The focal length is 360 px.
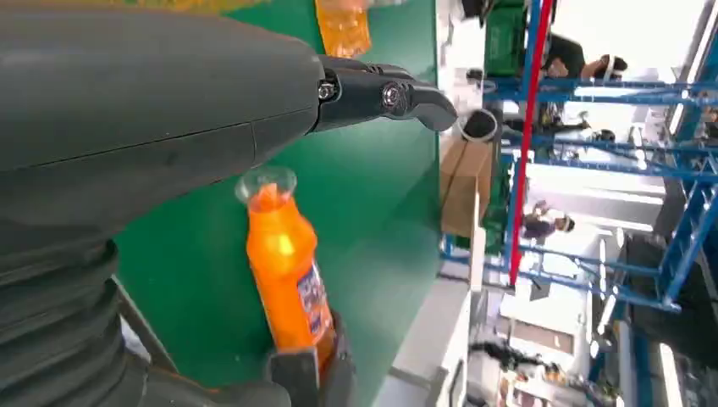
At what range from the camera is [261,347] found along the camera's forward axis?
434 mm

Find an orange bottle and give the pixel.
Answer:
(287, 272)

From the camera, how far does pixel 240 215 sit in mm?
379

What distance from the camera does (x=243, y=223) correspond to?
0.39m
